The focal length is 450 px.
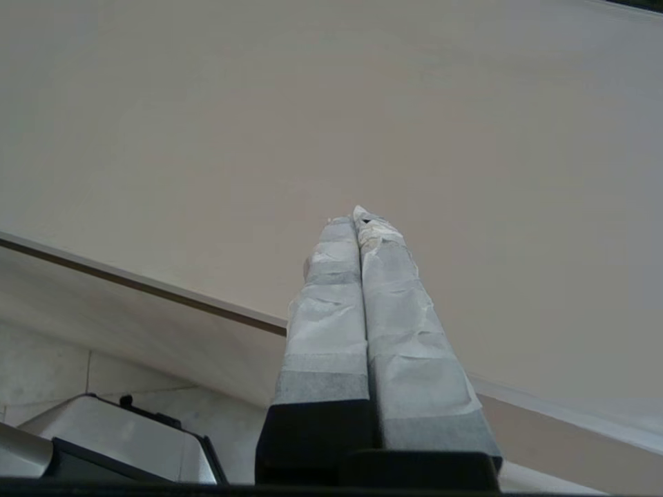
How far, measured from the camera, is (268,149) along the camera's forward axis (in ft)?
0.809

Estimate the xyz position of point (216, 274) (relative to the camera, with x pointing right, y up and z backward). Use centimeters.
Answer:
(-5.7, -1.3, -21.8)

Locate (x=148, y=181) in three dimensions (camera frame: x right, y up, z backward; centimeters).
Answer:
(-9.8, 3.6, -23.7)

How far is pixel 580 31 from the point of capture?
11.12 inches

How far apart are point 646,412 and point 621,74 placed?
19.6cm

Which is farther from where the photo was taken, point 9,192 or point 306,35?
point 306,35

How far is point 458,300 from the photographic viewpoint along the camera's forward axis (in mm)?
215

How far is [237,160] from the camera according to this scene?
0.798ft

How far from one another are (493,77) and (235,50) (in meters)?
0.158

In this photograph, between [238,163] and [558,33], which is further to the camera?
[558,33]

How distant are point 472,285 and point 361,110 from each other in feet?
0.385

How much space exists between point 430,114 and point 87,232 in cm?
19.7

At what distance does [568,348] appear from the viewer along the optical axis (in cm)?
20.7

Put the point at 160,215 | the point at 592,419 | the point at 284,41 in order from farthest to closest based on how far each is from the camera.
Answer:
1. the point at 284,41
2. the point at 160,215
3. the point at 592,419

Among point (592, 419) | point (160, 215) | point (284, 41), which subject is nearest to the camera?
point (592, 419)

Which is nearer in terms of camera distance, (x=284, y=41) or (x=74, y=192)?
(x=74, y=192)

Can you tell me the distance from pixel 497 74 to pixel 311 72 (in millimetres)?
112

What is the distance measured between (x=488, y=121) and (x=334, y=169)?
94mm

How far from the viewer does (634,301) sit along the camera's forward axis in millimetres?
217

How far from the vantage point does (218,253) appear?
223 millimetres

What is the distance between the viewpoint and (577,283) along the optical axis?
0.220 metres

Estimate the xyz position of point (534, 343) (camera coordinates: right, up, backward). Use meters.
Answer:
(0.094, -0.044, -0.208)

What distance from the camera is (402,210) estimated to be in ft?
0.766
